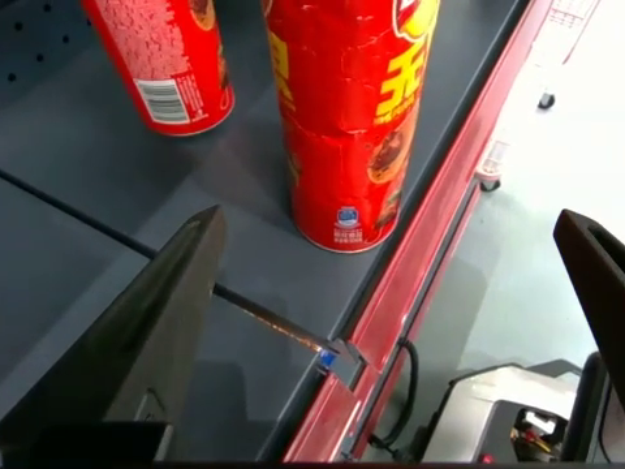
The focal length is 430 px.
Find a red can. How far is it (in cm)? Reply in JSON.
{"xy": [160, 33], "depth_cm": 22.0}
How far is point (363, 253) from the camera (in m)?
0.256
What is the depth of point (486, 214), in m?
1.406
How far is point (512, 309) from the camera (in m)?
1.237
